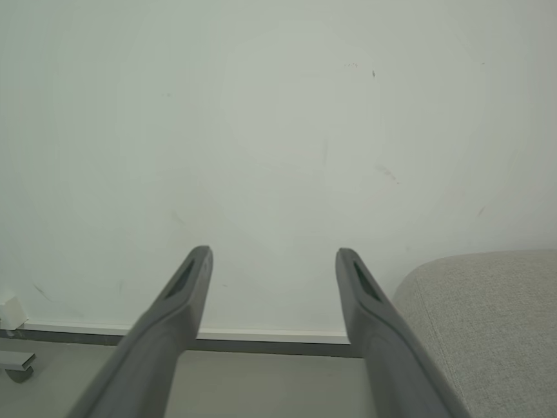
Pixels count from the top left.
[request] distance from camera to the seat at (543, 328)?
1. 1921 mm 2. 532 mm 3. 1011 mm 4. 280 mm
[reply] 4
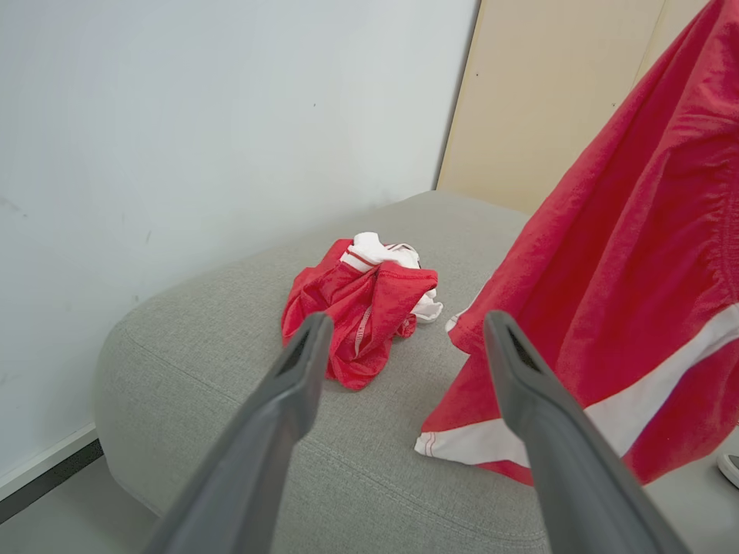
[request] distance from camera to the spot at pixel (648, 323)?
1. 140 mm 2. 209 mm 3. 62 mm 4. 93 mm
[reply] 2
